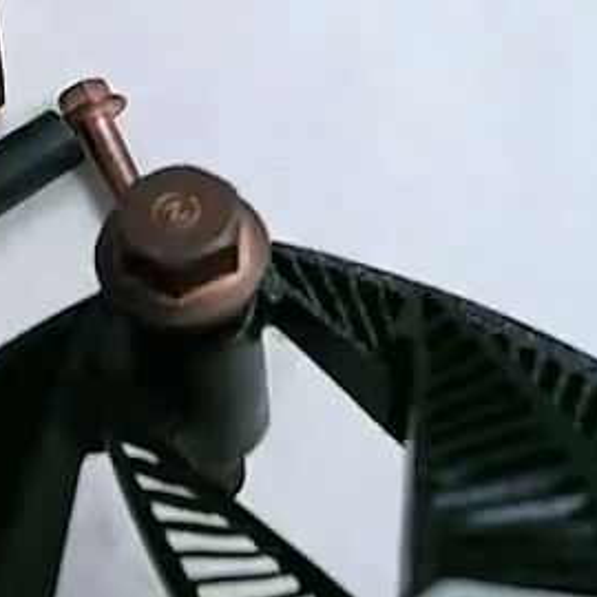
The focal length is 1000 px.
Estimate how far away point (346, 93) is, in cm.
29.8
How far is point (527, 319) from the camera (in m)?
0.27
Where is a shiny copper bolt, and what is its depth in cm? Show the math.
Pixel: (186, 246)
Edge pixels: (109, 219), (260, 283)
Apparent span = sqrt((260 - 109)**2 + (283 - 219)**2) = 164 px
True span ~ 2.1 cm
Distance = focal length * true span / apparent span = 1000 * 2.1 / 164 = 12.8 cm
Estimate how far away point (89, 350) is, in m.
0.12
